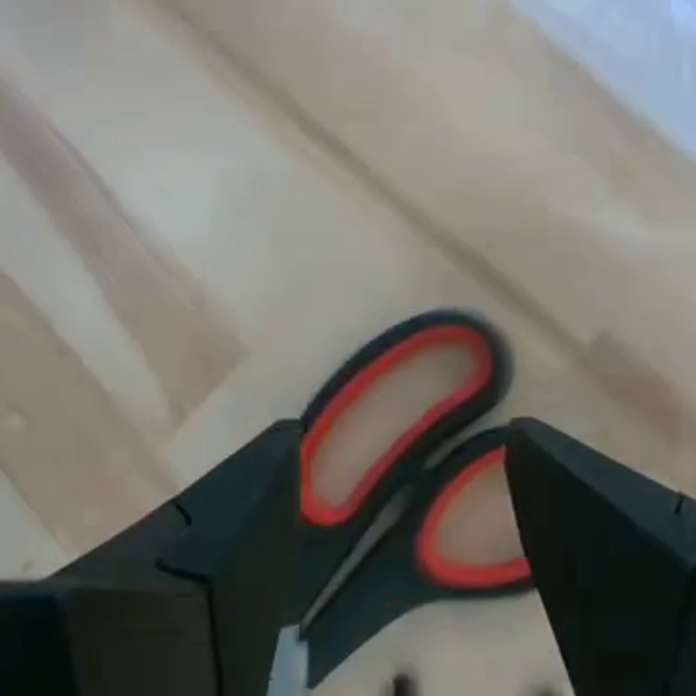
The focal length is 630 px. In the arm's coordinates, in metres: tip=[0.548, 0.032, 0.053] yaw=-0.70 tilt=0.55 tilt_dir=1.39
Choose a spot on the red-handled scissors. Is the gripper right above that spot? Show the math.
Red-handled scissors: pixel (408, 455)
Where the gripper would land: (464, 441)
Offset right in the picture ≈ -0.015 m
Offset up in the picture ≈ -0.004 m
Picture right, in the arm's axes = (cos(yaw), sin(yaw)) = (cos(-0.70), sin(-0.70)) = (0.765, -0.644)
Picture up, in the arm's axes = (-sin(yaw), cos(yaw)) = (0.644, 0.765)
Move = offset right · picture right + offset up · picture up = -0.015 · (0.765, -0.644) + (-0.004) · (0.644, 0.765) = (-0.014, 0.007) m
Target = tip + move = (0.548, 0.032) + (-0.014, 0.007) = (0.534, 0.039) m
Distance to move = √((-0.014)² + 0.007²) = 0.016 m
Lined up (within 0.02 m)? 0.016 < 0.02, so yes
